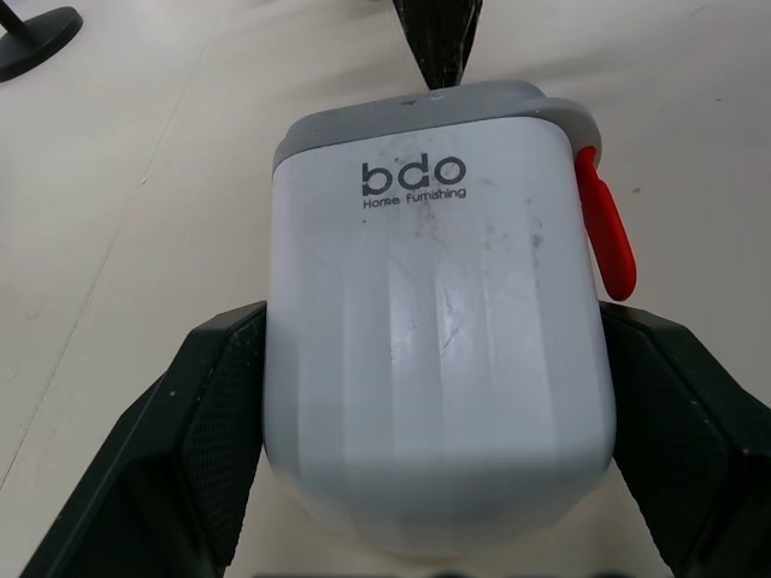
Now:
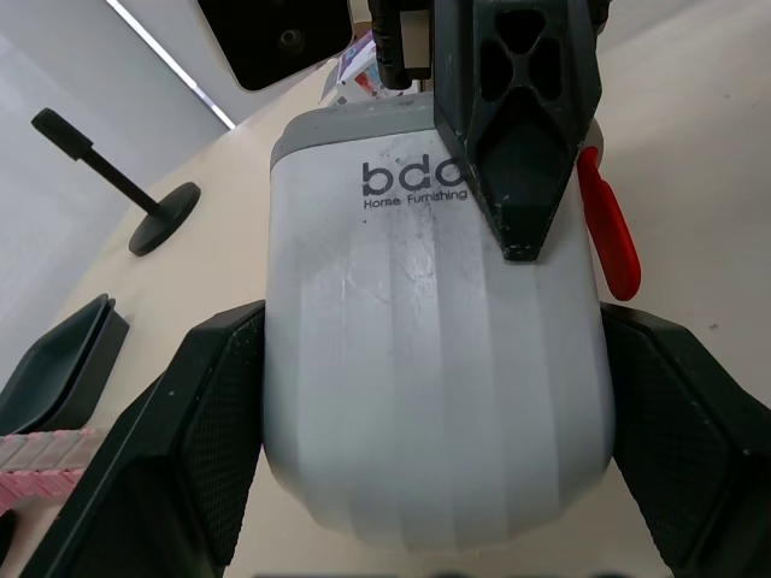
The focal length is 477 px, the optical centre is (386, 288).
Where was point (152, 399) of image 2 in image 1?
on the gripper
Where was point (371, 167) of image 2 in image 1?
moved
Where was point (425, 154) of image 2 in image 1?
moved
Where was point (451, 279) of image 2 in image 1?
moved
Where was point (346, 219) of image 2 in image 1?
moved
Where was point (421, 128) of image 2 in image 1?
moved
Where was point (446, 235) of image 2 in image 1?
moved
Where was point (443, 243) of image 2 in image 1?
moved
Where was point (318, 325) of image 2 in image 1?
moved
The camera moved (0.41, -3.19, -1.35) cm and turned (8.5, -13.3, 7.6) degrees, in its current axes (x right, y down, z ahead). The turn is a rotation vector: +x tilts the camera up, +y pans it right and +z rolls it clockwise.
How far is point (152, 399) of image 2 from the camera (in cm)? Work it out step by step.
Same point in image 1: it moves with the camera, so can't triangulate
Depth ≈ 6.4 cm
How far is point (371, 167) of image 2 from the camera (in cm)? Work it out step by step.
Same point in image 1: it moved, so can't triangulate
Depth ≈ 8.9 cm
